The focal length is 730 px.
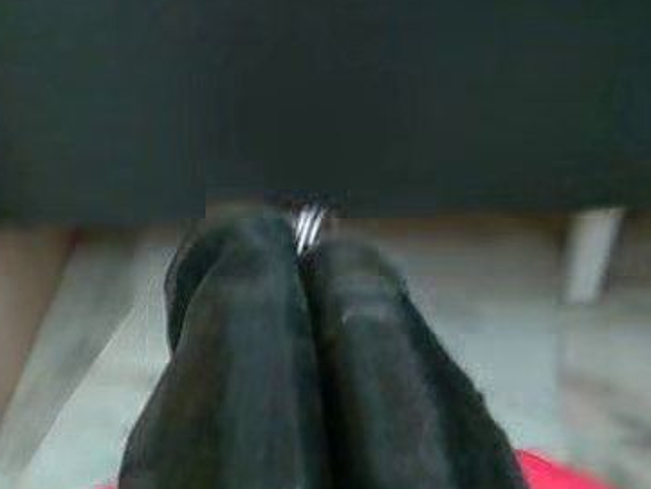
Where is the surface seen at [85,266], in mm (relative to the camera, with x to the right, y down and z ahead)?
(-385, 33, 1121)

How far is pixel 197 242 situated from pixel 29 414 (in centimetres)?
91.1

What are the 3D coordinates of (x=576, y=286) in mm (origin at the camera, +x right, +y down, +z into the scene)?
(338, 55, 1020)

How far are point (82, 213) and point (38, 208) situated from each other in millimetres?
51

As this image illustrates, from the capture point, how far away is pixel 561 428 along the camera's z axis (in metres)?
0.88

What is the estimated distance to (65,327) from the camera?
3.324ft

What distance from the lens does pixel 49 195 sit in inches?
32.13

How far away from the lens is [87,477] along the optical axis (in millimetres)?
825

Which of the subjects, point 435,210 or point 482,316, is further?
point 482,316

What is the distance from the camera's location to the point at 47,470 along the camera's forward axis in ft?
2.72

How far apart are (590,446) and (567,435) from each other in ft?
0.09

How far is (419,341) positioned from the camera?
67mm

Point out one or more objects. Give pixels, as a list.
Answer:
- keys (311, 226)

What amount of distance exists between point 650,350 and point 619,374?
6.1cm

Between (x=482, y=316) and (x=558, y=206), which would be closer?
(x=558, y=206)

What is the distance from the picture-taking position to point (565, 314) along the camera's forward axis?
3.357 feet

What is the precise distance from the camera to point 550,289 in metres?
1.07
